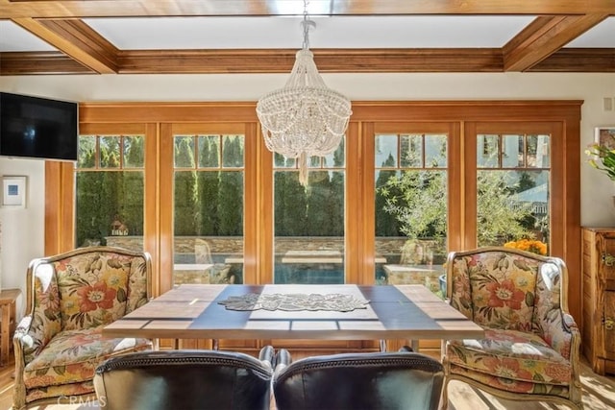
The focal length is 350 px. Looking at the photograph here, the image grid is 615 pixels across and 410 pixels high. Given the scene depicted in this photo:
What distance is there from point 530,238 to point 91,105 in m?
4.25

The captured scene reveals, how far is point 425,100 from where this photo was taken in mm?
3240

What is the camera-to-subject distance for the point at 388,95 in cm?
326

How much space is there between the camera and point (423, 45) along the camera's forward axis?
120 inches

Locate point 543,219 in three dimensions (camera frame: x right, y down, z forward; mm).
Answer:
(2176, 133, 3262)

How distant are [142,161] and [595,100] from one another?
4.22 m

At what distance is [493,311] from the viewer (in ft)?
8.27

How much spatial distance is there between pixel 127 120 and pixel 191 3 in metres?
1.57

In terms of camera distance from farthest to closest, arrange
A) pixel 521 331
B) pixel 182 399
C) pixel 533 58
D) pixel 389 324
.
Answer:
pixel 533 58
pixel 521 331
pixel 389 324
pixel 182 399

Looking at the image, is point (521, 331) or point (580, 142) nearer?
point (521, 331)

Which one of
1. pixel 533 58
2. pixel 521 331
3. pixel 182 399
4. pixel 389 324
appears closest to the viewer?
pixel 182 399

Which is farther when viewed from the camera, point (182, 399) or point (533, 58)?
point (533, 58)

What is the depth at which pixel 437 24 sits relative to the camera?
8.66 feet

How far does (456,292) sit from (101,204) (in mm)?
3207

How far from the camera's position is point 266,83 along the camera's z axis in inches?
129

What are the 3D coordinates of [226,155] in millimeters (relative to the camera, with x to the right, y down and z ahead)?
(-761, -468, 3314)

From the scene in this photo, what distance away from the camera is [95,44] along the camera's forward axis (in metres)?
2.85

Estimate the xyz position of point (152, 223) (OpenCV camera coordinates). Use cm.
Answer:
(-145, 17, 331)

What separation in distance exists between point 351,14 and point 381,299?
71.7 inches

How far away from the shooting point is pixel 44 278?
7.85 ft

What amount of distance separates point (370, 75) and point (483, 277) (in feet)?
6.53

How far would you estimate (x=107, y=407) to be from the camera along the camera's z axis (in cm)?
102

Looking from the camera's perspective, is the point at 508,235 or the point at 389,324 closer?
the point at 389,324
